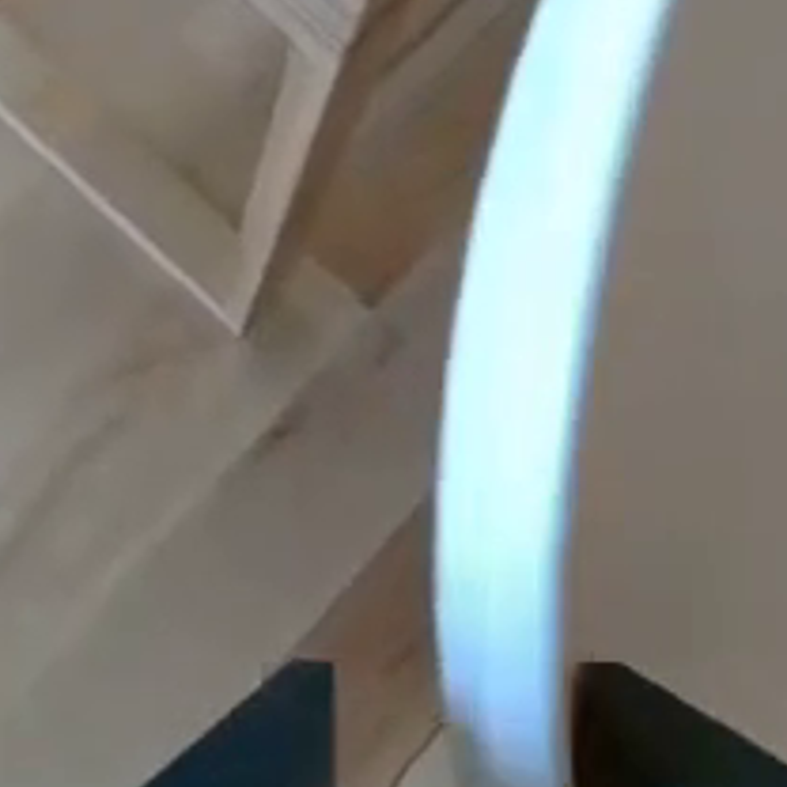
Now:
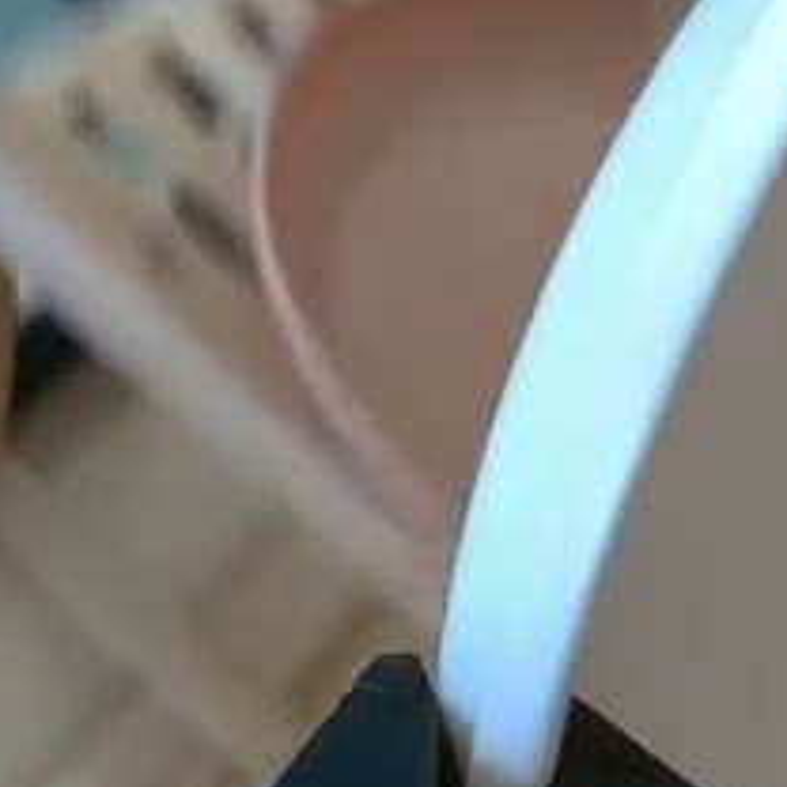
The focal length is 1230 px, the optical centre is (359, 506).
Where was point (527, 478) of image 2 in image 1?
moved
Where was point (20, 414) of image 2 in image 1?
out of view
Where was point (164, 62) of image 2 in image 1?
out of view
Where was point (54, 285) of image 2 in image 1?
out of view
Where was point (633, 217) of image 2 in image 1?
moved
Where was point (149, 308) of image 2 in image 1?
out of view
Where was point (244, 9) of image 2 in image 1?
out of view
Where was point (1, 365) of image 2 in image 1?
out of view
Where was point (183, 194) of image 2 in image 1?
out of view
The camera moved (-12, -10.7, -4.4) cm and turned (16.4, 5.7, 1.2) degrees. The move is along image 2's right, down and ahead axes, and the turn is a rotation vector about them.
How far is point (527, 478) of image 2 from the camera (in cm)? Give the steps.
Match in image 1: it moved, so can't triangulate
Depth by eye: about 8.3 cm
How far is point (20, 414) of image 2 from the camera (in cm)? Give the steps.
Match in image 1: out of view, so can't triangulate
Depth by eye: about 41.1 cm
